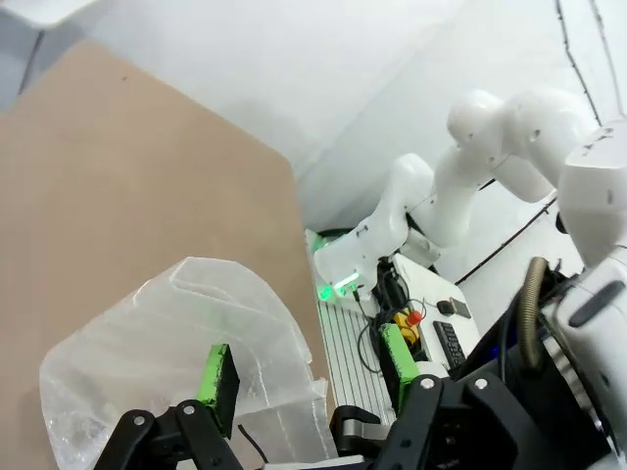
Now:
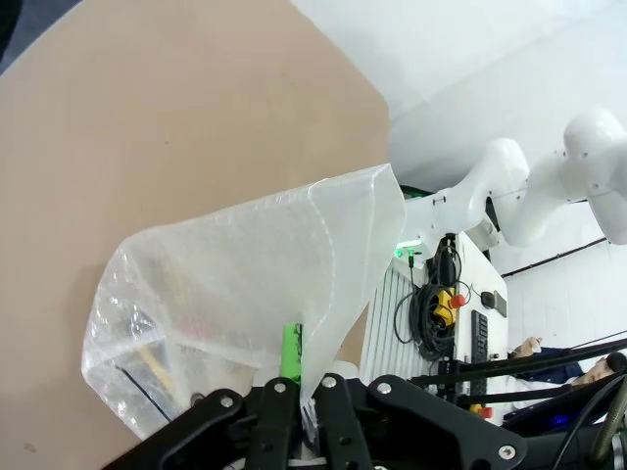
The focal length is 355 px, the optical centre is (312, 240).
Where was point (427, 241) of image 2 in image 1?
[364, 272]
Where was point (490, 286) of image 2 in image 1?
[443, 295]
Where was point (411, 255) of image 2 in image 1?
[355, 289]
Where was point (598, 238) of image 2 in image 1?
[534, 214]
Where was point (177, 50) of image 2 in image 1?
[86, 157]
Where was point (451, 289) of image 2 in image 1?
[405, 309]
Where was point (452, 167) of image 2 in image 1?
[372, 201]
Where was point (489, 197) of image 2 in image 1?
[406, 212]
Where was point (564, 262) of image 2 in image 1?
[511, 249]
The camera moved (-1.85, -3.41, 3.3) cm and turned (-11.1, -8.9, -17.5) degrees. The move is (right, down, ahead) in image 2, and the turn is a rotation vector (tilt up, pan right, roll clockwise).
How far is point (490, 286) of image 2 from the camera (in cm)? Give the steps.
In image 1: (443, 295)
Lens distortion: too large to triangulate
Estimated depth ≈ 127.9 cm
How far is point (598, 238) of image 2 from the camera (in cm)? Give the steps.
In image 1: (534, 214)
Lens distortion: too large to triangulate
Estimated depth ≈ 242.6 cm
